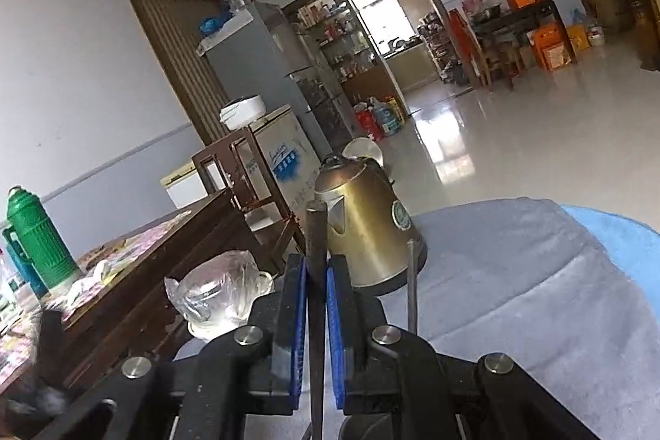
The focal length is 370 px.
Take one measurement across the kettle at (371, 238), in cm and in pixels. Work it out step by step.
Physical span ≈ 23.6 cm
Edge pixels: (331, 157), (396, 288)
Apparent span = sqrt((396 - 331)^2 + (288 - 157)^2) = 146 px
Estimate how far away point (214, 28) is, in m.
2.86
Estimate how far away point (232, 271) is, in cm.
56.6
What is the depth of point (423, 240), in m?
0.59
